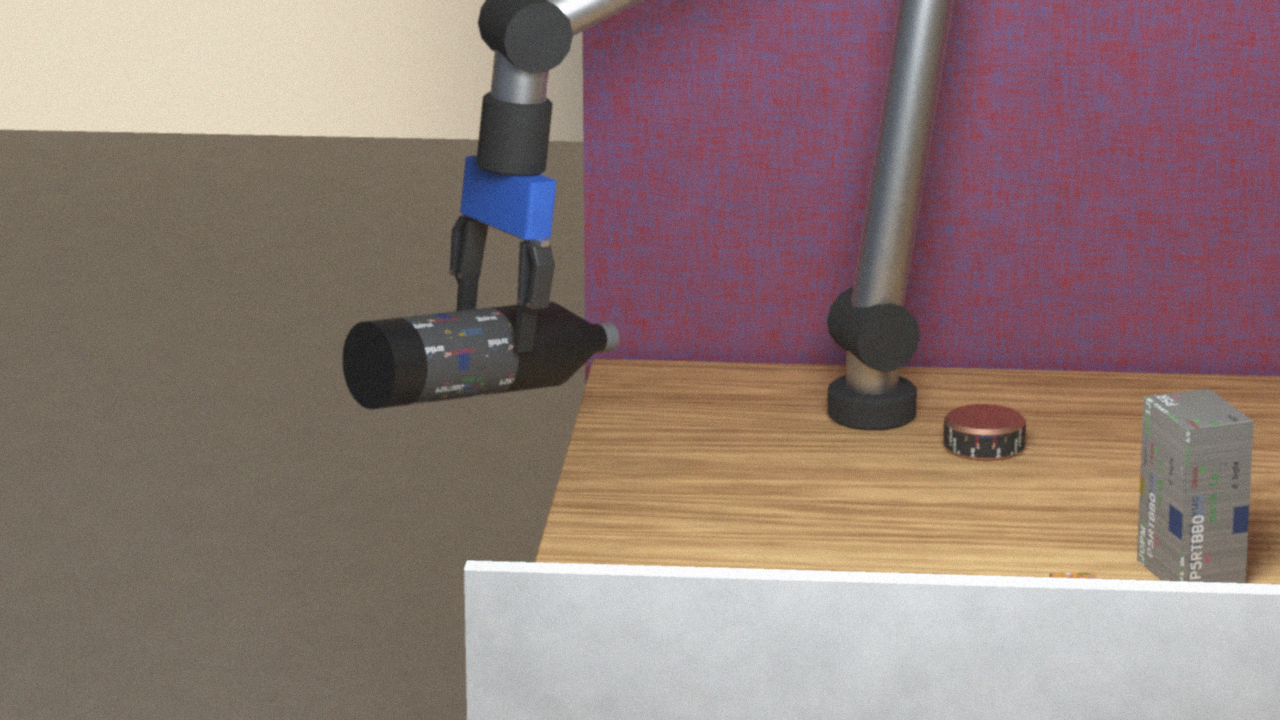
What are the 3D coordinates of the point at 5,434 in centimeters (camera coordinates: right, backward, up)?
(-109.0, -678.4, -12.8)

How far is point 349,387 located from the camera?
12.917 ft

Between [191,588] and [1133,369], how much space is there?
220.4cm

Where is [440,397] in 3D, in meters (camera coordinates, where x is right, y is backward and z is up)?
(-0.199, -3.940, -0.037)

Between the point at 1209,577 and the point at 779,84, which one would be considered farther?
the point at 779,84

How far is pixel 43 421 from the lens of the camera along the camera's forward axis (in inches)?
269.49

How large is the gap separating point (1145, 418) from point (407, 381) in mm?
723

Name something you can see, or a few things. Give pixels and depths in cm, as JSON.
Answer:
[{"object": "bottle", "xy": [465, 354], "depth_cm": 393.1}]

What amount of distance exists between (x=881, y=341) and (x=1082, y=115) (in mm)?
354

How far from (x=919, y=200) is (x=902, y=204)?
0.025m

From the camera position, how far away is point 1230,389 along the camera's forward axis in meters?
4.277

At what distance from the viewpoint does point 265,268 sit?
765.3 cm

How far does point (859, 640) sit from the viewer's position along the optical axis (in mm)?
3350

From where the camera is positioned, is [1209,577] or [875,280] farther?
[875,280]

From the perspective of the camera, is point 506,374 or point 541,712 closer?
point 541,712

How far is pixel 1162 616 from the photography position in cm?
331.9

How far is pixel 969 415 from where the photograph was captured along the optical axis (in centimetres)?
410.1

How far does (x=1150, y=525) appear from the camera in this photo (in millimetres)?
3777
